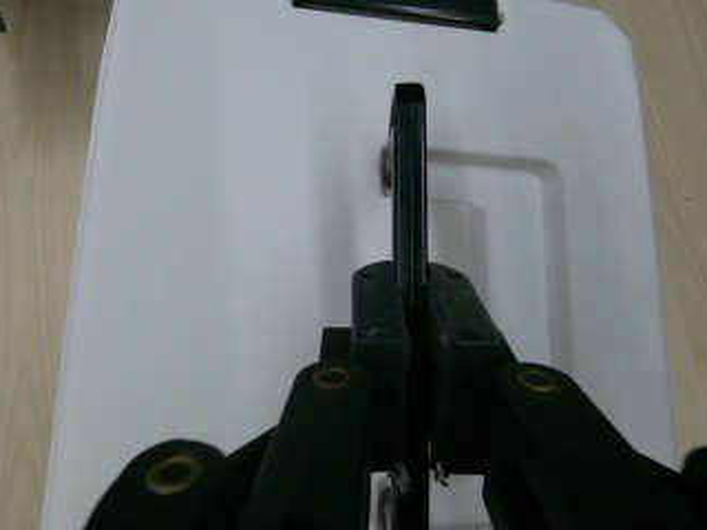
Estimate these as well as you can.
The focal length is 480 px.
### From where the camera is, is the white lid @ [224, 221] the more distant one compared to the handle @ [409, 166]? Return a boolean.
True

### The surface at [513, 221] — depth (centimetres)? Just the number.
13.5

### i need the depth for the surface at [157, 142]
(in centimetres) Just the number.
12.2

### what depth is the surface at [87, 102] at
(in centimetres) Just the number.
32.3

